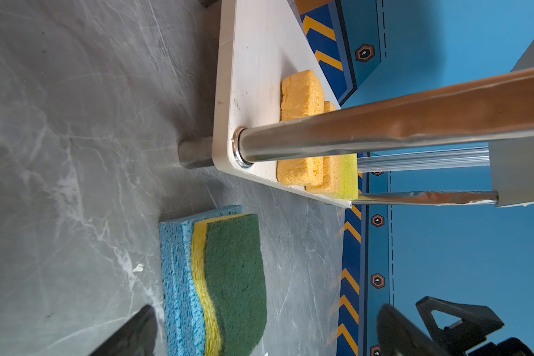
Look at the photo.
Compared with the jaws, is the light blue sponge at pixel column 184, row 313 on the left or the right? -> Left
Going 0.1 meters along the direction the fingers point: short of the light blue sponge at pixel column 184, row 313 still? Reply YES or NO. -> NO
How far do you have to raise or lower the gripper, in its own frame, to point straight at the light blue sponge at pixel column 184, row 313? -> 0.076 meters down
